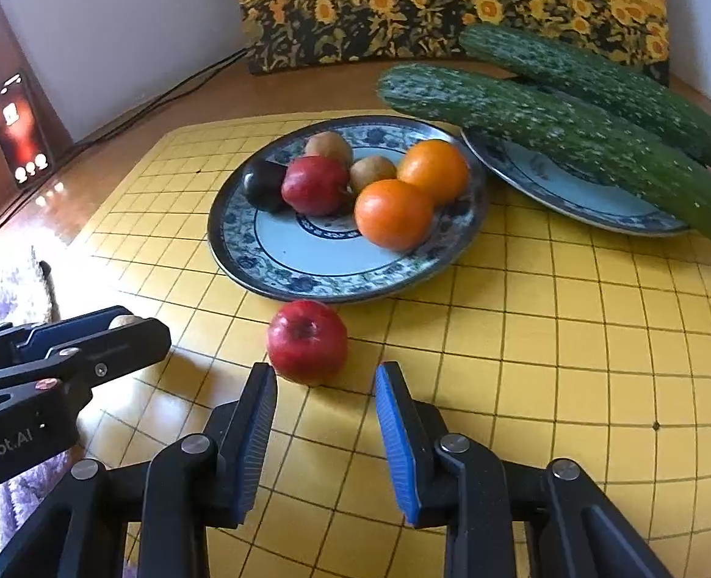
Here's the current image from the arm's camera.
Seen from the camera, the point at (140, 101) lies at a depth of 425 mm.
Seen from the camera, the point at (503, 3) lies at a depth of 271 mm.
Seen from the camera, the point at (44, 48) lies at a depth of 292 mm.
Seen from the camera, the point at (408, 575) lies at a depth of 94 mm.
Seen from the camera, the point at (407, 259) lies at a depth of 165 mm.
